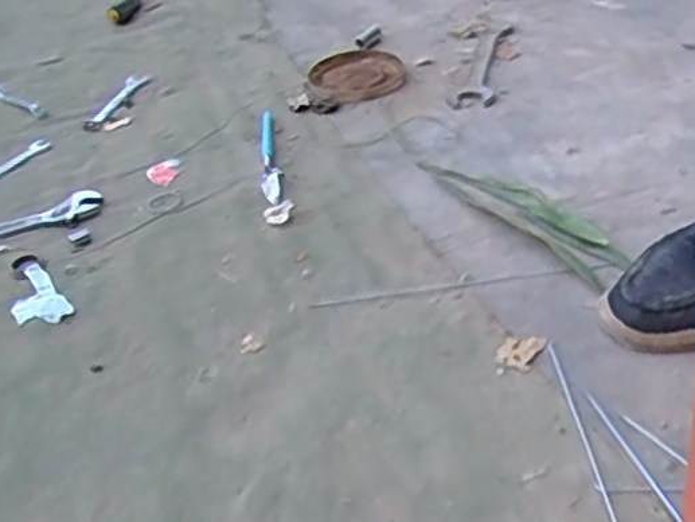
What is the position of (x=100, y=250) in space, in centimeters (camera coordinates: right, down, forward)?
(-24.6, -1.0, 80.2)

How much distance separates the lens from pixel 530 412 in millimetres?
586

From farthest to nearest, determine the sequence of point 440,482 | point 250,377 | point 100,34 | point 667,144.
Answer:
point 100,34, point 667,144, point 250,377, point 440,482

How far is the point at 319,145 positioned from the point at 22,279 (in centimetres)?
35.4

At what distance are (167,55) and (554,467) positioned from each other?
2.783 feet

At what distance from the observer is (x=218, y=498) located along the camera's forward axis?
550 millimetres

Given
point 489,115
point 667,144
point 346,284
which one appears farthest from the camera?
point 489,115

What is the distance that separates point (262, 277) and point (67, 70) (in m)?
0.585

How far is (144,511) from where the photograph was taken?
21.40 inches

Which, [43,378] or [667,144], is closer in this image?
[43,378]

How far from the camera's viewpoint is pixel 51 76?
1.140 m

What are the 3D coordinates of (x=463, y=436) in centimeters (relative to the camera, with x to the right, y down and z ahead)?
(8.2, 12.4, 57.5)

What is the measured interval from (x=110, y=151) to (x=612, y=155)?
1.878 ft

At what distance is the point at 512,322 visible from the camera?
2.163ft

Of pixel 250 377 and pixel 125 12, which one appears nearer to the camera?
pixel 250 377

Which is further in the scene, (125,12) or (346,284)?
(125,12)

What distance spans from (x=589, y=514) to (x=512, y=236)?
302mm

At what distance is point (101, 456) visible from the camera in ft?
1.916

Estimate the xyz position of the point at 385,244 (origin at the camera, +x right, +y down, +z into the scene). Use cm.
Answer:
(3.6, -1.6, 77.5)

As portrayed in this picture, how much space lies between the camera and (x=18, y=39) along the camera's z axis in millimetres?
1235

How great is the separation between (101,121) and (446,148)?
0.445 meters

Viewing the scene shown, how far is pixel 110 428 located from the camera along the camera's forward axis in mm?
608

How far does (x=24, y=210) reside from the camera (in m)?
0.857
